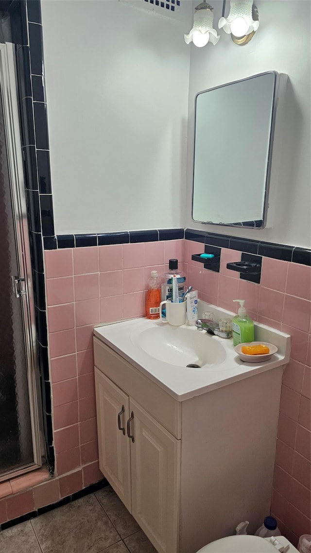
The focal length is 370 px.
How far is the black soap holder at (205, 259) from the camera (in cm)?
156.3
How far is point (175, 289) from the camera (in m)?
1.582
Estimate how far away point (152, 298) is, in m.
1.653
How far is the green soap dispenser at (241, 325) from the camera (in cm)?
135.8
